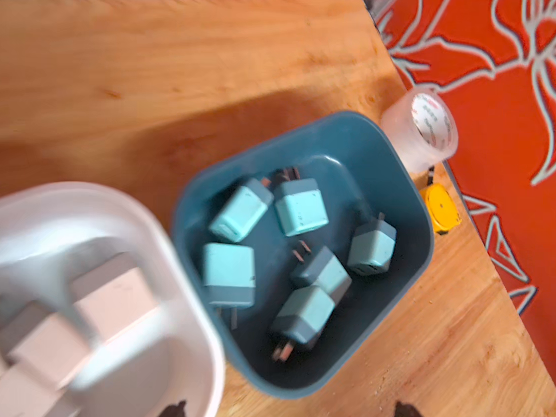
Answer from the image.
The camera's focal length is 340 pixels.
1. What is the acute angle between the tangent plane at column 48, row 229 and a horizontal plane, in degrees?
78
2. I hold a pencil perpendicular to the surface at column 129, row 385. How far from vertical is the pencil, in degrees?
1
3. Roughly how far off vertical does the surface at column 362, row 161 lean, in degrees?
5
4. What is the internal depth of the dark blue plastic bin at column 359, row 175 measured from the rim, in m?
0.065
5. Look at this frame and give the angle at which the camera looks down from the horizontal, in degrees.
55
